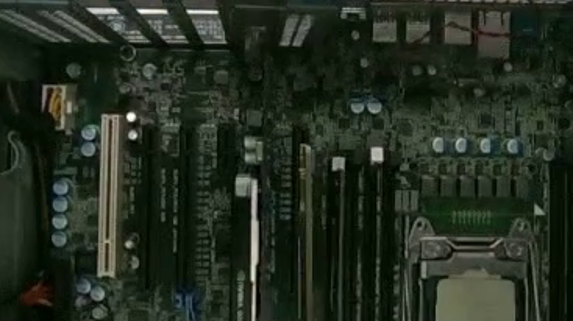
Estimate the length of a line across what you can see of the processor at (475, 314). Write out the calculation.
Physical span ≈ 4.4 cm
Edges: (434, 314), (516, 314)
Span in pixels = 516 - 434 = 82 px
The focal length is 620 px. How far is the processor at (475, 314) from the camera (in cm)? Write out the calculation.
Distance from the camera = focal length · physical span / span in pixels = 620 · 4.4 / 82 = 33.3 cm
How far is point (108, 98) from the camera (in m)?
0.34
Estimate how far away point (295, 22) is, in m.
0.26
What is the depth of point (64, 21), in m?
0.27
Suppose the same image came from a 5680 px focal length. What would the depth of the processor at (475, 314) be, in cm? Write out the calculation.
Distance from the camera = focal length · physical span / span in pixels = 5680 · 4.4 / 82 = 304.8 cm
